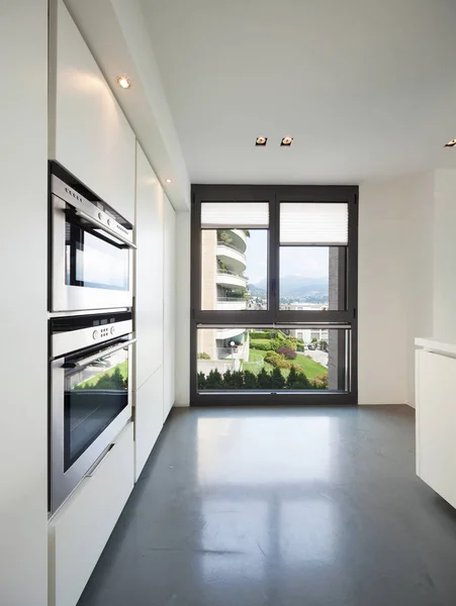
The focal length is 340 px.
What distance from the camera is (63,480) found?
112 cm

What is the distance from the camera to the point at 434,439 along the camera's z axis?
2.01m

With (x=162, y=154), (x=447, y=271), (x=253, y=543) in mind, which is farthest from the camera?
(x=447, y=271)

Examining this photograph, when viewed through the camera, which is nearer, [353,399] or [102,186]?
[102,186]

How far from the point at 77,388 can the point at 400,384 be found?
12.9ft

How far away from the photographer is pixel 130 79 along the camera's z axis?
157 centimetres

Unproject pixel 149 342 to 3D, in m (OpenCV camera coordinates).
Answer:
(-0.57, 0.29, 2.46)

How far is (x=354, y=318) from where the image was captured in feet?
13.4

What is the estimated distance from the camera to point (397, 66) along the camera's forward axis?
201 cm

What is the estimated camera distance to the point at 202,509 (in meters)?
1.96

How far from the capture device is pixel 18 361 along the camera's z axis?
848 millimetres

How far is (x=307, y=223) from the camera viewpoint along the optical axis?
4078mm

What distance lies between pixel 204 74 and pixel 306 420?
3140 mm

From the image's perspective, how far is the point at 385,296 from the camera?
4086mm

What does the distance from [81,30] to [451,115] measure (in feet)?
8.52

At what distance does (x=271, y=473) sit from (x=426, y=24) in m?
2.77

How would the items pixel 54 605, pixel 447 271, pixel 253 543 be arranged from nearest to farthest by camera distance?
pixel 54 605 → pixel 253 543 → pixel 447 271

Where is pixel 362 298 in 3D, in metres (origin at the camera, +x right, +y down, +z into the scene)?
(1.61, -0.05, 4.07)

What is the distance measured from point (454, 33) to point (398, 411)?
3416 mm

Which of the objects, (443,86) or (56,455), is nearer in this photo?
(56,455)

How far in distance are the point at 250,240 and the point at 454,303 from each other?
2.30 metres

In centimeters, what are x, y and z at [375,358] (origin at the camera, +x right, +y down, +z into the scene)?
(177, 66, 407)

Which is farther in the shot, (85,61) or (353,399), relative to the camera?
(353,399)
